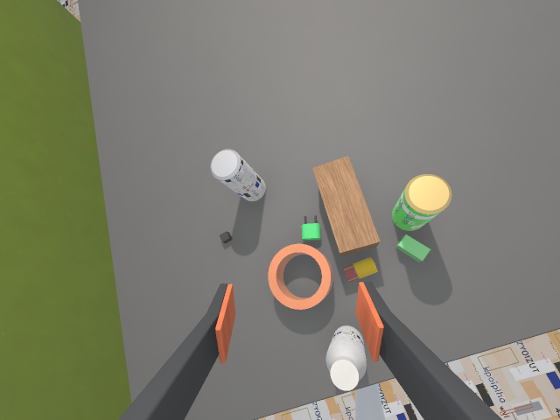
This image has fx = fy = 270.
Question: Give me the side offset to the can at (421, 201), measured from the fingertips. I need it in centimeters.
Answer: Looks like 16.7cm to the right.

Question: Quick check: fingertips to the roll of tape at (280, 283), along the approach axis, how far (centimeters)?
Answer: Close to 26.6cm.

Question: In 3D, how far are the fingertips from the battery (centimeters)?
Answer: Looks like 32.5cm.

